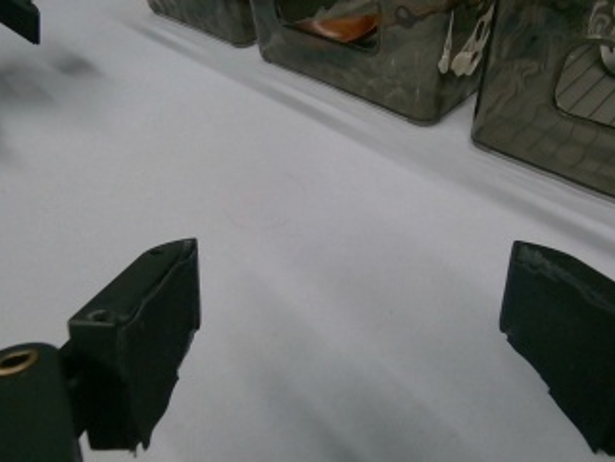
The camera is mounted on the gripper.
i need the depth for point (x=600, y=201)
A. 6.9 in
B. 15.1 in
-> A. 6.9 in
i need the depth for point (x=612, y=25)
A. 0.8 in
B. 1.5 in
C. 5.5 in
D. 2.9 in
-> C. 5.5 in
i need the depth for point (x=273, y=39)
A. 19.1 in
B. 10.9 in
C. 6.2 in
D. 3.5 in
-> B. 10.9 in
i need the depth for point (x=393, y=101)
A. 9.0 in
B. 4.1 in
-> A. 9.0 in
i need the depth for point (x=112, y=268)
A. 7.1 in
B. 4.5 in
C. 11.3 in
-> A. 7.1 in
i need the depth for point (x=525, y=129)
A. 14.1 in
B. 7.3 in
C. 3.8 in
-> B. 7.3 in
